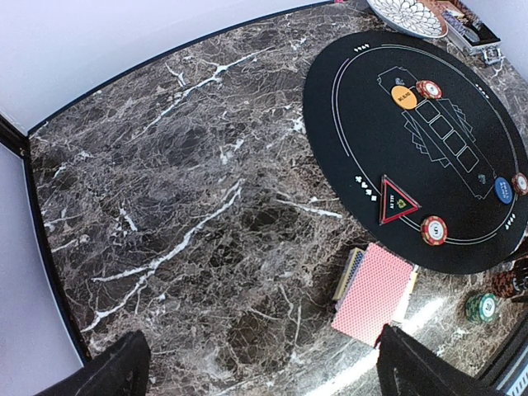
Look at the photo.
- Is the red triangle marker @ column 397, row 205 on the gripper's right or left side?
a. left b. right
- b.
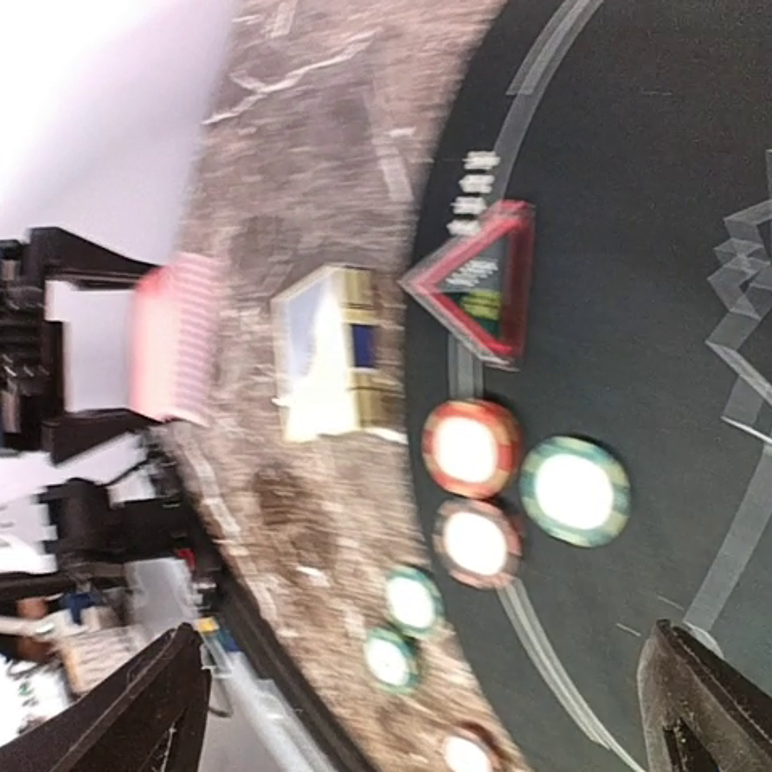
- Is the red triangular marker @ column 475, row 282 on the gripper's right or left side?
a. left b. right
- b.
